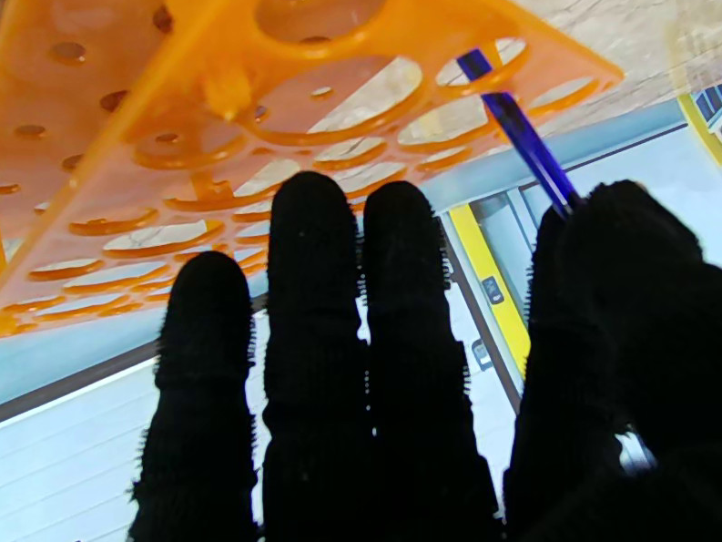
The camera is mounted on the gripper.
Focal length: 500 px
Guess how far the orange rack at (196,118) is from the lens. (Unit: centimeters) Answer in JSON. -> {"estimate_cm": 7.9}
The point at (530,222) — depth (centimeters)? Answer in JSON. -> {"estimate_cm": 36.8}
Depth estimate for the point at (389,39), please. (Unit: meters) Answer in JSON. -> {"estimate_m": 0.073}
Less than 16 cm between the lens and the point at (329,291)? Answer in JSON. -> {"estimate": true}
